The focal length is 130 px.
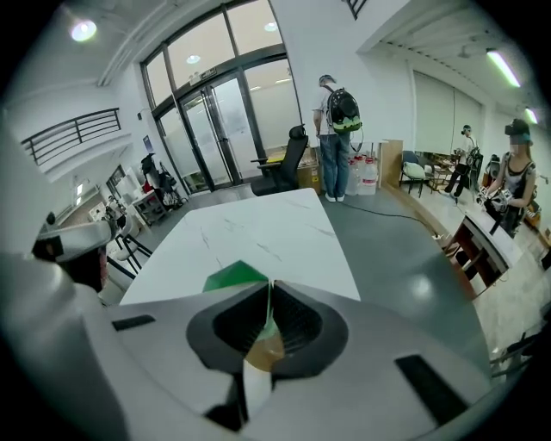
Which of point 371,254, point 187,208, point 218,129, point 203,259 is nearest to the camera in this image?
point 203,259

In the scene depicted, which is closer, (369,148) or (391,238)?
(391,238)

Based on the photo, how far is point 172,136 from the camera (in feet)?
8.30

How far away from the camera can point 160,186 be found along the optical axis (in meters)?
2.67

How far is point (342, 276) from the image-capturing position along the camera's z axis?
9.17 inches

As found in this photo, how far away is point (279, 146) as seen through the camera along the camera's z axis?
8.349ft

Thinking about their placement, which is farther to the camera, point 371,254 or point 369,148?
point 369,148

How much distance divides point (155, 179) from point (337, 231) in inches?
159.16

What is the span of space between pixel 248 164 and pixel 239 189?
2.097 ft

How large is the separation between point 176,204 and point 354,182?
4.07 m

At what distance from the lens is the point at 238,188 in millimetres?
3078

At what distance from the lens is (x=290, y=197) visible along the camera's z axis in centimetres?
54.2

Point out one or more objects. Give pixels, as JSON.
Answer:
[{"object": "dish", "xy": [233, 276]}]

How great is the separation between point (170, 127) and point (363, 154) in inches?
169.49

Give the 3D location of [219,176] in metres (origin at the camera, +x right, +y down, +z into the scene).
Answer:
(-1.390, -1.064, 3.085)

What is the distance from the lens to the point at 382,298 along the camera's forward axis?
2.356 feet

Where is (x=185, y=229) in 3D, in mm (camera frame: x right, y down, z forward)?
(-406, 53, 532)

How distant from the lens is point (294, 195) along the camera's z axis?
0.55m
